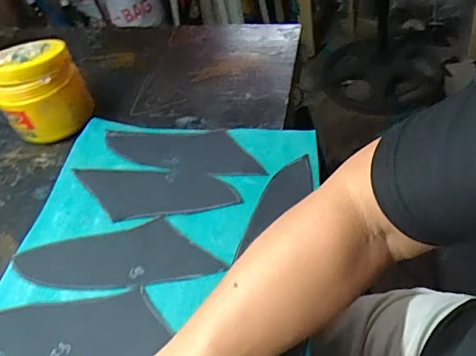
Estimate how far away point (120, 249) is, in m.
0.42
